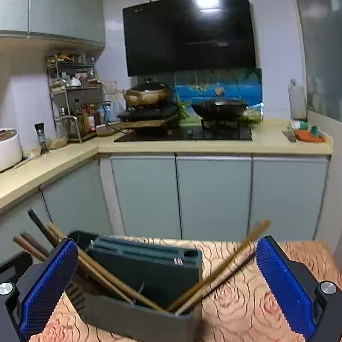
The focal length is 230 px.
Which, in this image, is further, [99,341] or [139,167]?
[139,167]

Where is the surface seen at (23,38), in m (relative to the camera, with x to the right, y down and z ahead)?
(-0.753, -0.691, 0.867)

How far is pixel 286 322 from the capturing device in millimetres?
294

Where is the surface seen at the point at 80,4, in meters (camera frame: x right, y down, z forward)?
(-0.618, -1.161, 1.196)

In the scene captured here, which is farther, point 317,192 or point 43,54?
point 43,54

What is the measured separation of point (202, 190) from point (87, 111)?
959 mm

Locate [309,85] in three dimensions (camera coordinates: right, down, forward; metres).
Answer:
(0.869, -0.543, 1.195)

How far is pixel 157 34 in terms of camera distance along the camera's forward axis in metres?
1.318

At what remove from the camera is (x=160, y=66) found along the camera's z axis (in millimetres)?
1400

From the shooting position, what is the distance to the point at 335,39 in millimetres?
673

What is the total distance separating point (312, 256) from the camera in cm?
43.3

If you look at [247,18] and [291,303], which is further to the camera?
[247,18]

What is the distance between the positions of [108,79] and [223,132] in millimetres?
1000

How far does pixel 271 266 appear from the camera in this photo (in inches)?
3.83

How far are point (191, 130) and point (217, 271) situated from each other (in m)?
1.157

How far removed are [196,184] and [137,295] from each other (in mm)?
888

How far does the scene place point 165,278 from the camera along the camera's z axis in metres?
0.274

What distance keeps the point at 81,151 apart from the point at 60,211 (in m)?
0.333

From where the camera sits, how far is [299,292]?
7.0 cm

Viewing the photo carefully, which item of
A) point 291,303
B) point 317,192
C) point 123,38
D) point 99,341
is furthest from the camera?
point 123,38

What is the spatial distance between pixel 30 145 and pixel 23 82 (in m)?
0.381

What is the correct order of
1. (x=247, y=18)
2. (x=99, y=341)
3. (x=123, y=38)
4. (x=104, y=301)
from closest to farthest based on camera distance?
(x=104, y=301) < (x=99, y=341) < (x=247, y=18) < (x=123, y=38)

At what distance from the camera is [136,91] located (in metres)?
1.230
